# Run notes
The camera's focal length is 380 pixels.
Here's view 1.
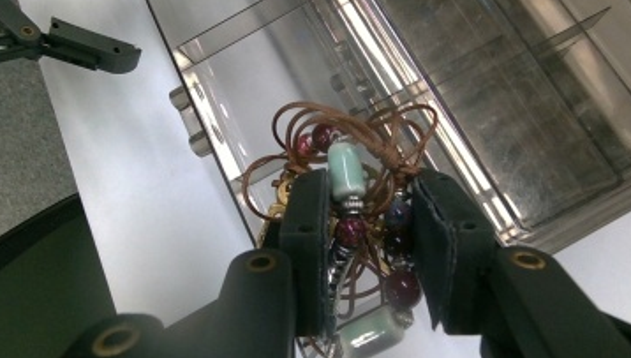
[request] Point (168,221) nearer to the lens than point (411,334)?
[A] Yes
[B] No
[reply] B
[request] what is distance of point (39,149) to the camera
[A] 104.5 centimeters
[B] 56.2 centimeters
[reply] A
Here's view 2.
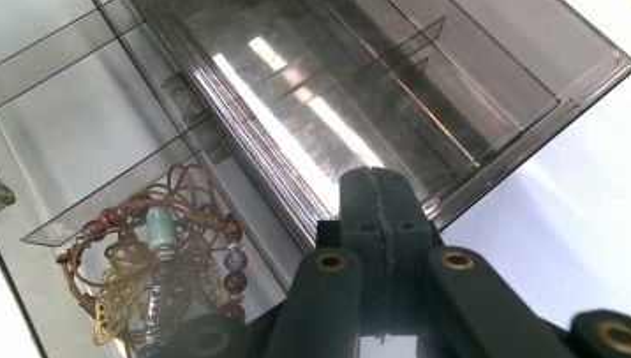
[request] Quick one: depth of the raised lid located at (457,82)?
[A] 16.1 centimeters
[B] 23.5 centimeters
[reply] B
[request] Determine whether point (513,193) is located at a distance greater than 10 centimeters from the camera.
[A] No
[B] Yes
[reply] B
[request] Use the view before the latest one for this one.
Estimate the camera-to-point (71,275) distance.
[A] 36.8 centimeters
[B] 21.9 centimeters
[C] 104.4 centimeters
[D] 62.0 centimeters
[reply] A
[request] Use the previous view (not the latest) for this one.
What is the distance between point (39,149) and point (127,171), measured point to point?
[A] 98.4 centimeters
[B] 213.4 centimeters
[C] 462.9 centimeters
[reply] A
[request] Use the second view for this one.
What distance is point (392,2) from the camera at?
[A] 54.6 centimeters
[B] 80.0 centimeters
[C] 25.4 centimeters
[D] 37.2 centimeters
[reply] C
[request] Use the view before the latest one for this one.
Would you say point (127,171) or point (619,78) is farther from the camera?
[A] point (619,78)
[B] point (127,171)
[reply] B
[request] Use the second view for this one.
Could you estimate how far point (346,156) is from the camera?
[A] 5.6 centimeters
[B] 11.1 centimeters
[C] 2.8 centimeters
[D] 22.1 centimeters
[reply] D
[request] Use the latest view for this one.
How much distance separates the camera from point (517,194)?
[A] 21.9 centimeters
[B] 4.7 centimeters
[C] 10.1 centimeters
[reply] A
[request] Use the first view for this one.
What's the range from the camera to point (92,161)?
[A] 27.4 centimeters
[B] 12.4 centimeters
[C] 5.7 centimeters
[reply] A
